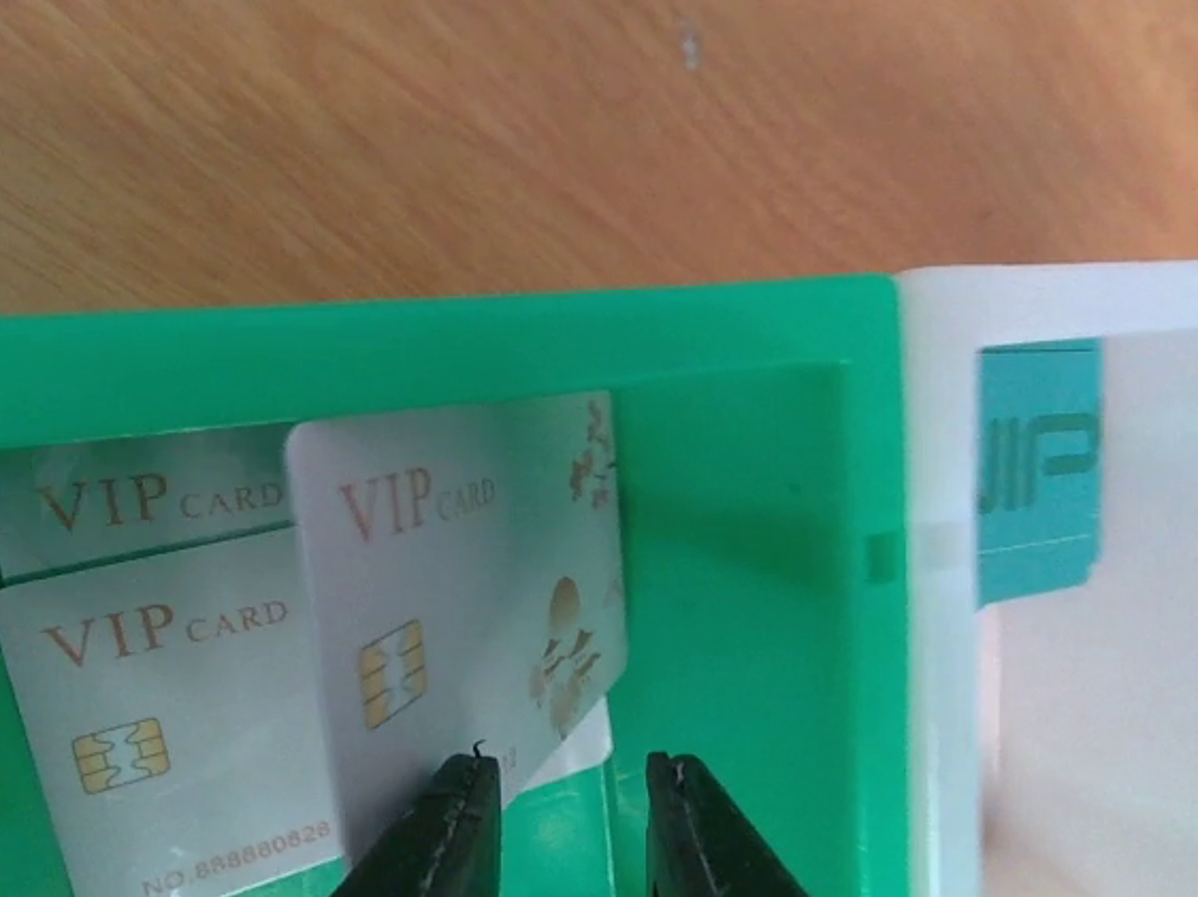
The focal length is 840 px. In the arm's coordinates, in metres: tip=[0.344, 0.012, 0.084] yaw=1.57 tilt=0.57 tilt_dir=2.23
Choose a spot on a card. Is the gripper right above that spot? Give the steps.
Card: at (160, 670)
Spot straight below the gripper: (510, 740)
Offset right in the image ≈ -0.043 m
Offset up in the image ≈ 0.008 m
Image right, in the arm's axes = (cos(yaw), sin(yaw)) = (cos(1.57), sin(1.57)) = (0.001, 1.000)
Image up, in the arm's axes = (-sin(yaw), cos(yaw)) = (-1.000, 0.001)
Move = offset right * image right + offset up * image up = -0.043 * (0.001, 1.000) + 0.008 * (-1.000, 0.001) = (-0.008, -0.043) m
Target = tip + move = (0.344, 0.012) + (-0.008, -0.043) = (0.336, -0.031) m
Length of the move = sqrt((-0.008)^2 + (-0.043)^2) = 0.044 m
Lined up (within 0.02 m)? 0.044 >= 0.02, so no
